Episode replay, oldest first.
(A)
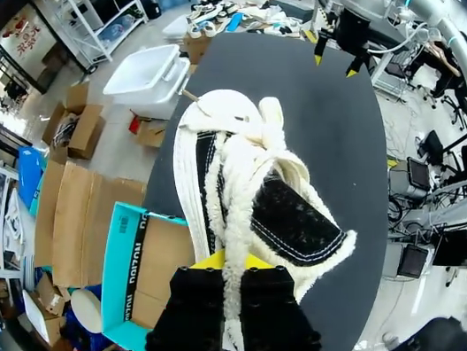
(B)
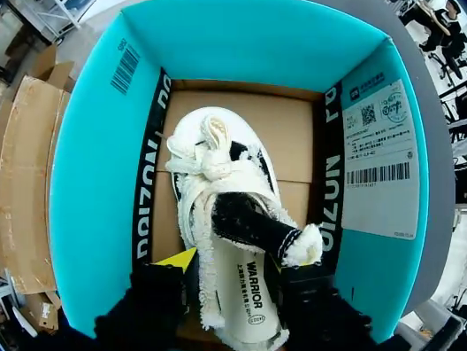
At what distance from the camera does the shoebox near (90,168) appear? Around 96 mm.
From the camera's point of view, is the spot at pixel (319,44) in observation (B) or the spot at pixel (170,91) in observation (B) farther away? The spot at pixel (170,91) in observation (B).
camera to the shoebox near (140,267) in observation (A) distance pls Around 415 mm.
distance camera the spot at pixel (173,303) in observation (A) Around 63 mm.
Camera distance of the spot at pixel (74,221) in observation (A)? Around 468 mm.
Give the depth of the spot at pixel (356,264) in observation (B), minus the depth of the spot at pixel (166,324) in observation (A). 64 mm.
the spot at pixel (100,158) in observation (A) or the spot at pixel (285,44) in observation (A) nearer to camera The spot at pixel (285,44) in observation (A).
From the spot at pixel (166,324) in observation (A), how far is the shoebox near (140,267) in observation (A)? Around 470 mm.
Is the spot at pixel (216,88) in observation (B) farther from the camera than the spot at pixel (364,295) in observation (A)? No.
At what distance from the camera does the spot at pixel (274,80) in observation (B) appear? Around 186 mm.
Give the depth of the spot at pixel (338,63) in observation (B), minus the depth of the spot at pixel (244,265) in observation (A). 45 mm.
